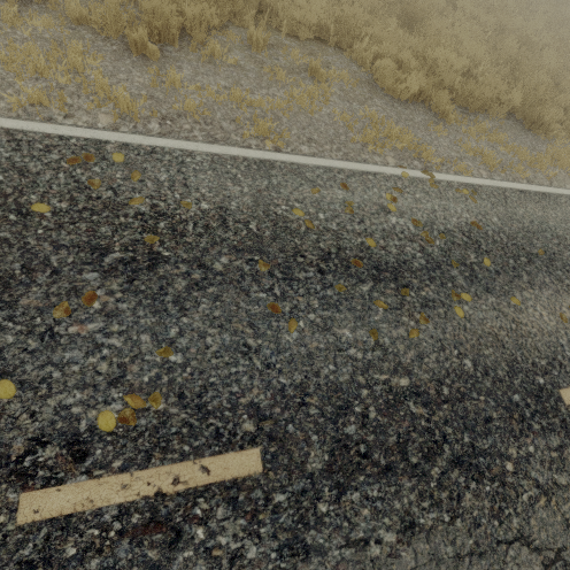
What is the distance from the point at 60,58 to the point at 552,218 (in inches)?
300

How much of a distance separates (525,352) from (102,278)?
178 inches

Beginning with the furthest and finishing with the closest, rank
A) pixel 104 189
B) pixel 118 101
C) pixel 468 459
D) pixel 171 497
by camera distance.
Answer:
pixel 118 101, pixel 104 189, pixel 468 459, pixel 171 497

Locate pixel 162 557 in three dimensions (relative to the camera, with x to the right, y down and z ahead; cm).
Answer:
(-77, 174, 231)

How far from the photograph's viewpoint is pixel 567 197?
261 inches

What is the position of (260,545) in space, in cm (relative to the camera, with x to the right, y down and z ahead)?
(-17, 180, 246)

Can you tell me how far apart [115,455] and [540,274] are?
5.55 m

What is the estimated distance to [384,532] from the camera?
8.81ft

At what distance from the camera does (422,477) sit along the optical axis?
298 cm

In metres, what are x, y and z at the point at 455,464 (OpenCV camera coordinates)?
(1.54, 1.63, 3.12)

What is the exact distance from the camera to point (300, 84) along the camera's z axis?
634cm

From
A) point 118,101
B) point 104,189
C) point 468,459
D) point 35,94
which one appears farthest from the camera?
point 118,101

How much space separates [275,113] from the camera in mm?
5736

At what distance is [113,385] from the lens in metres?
2.81

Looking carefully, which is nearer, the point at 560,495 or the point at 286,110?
the point at 560,495

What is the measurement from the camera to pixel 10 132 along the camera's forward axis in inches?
157

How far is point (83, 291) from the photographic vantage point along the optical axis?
125 inches

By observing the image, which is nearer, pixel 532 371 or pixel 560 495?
pixel 560 495

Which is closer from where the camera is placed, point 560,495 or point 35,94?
point 560,495

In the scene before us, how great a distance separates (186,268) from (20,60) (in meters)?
3.55

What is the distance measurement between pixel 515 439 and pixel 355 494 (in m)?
1.85

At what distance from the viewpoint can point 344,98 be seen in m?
6.55

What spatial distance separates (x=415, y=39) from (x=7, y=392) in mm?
9638
